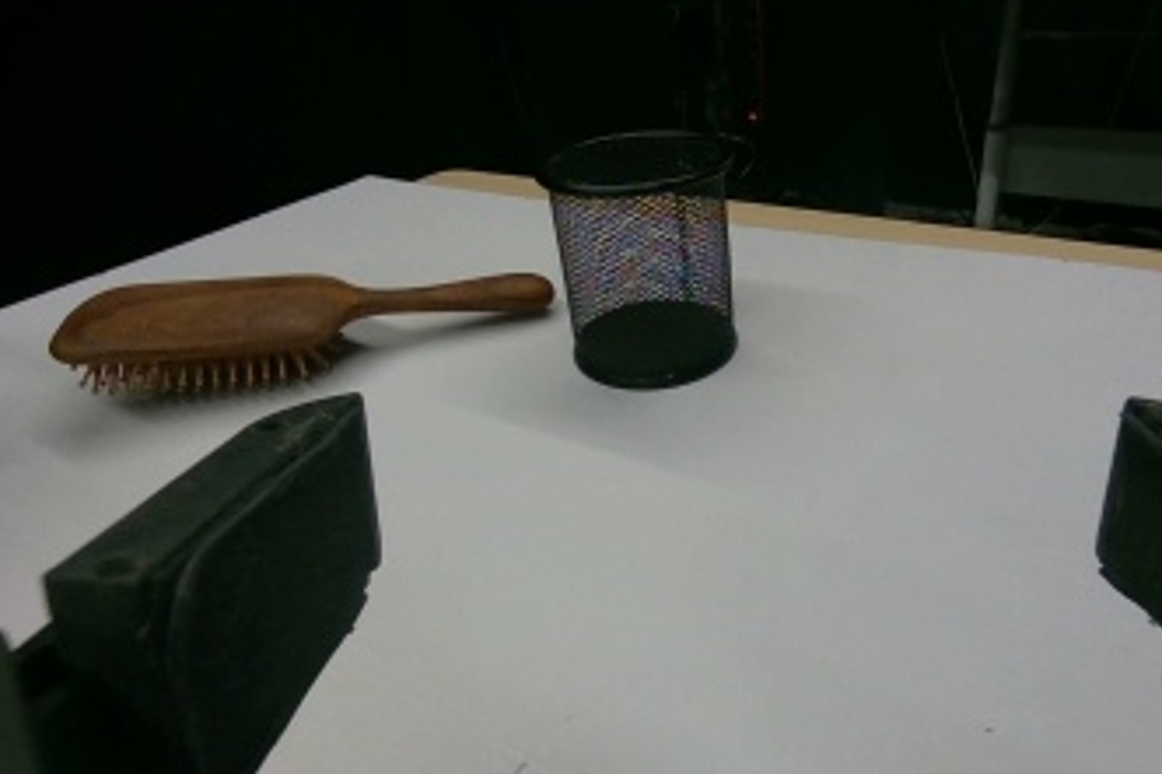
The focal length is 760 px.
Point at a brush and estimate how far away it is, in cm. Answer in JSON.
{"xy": [257, 327], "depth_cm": 36.7}
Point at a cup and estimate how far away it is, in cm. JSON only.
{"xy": [642, 260], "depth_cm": 32.4}
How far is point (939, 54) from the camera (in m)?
1.861
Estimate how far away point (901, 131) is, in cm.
197.4
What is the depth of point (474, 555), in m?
0.273
